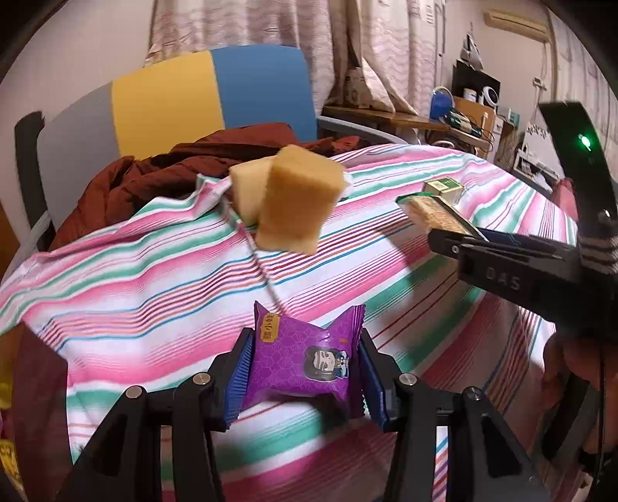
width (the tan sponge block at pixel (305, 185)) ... 5.2 centimetres
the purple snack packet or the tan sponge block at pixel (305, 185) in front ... the purple snack packet
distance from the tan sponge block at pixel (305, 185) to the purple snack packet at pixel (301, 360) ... 11.7 centimetres
